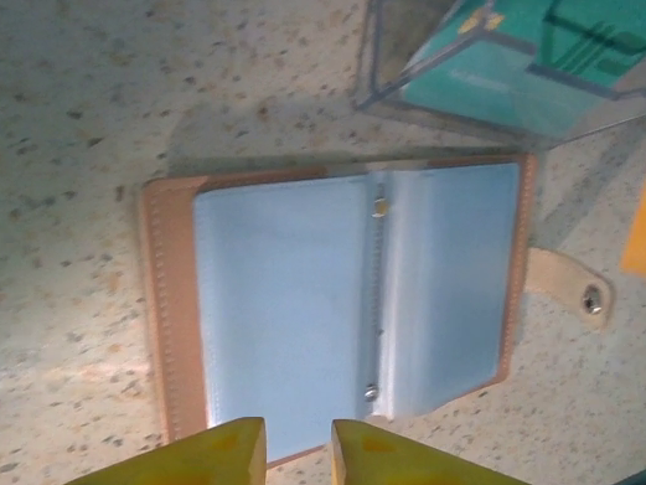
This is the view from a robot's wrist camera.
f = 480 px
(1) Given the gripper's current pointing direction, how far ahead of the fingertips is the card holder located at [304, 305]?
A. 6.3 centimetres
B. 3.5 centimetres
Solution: A
